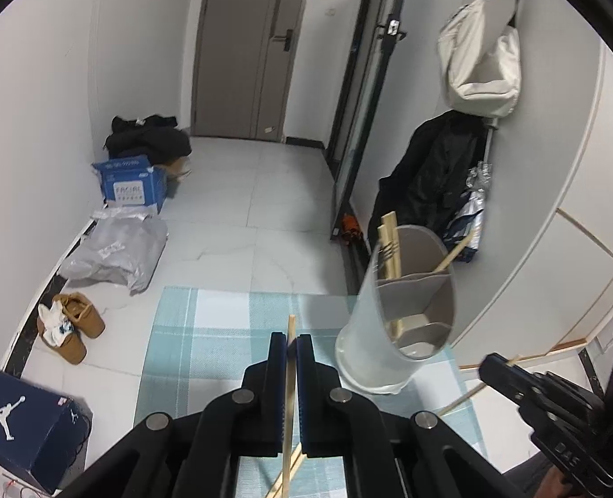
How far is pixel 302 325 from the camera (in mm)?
367

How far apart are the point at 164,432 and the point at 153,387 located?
0.26m

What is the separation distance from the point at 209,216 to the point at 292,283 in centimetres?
56.2

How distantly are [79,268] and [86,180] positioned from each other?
45.4 centimetres

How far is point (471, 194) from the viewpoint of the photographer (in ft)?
1.64

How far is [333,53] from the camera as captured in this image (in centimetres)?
188.3

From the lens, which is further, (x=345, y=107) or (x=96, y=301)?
(x=345, y=107)

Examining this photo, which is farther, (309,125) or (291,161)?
(309,125)

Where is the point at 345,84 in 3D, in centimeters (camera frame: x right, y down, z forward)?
(31.8, -128.6, 184.4)

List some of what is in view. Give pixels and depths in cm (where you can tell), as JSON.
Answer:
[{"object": "grey bag", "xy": [120, 252], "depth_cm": 77.8}, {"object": "blue shoe box", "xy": [17, 421]}, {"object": "thin wooden chopstick", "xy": [287, 417]}, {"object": "checked teal cloth", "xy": [217, 328], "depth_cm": 33.3}]

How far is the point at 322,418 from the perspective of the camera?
69 mm

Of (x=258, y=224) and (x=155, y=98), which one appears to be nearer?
(x=258, y=224)

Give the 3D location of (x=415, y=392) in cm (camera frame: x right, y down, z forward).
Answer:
(15.2, 18.9, 31.4)

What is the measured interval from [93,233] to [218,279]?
552 mm

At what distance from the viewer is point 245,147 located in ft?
7.08

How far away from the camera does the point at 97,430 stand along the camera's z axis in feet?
1.43

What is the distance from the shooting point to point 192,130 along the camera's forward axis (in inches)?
88.82

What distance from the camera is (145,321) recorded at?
75.1 centimetres
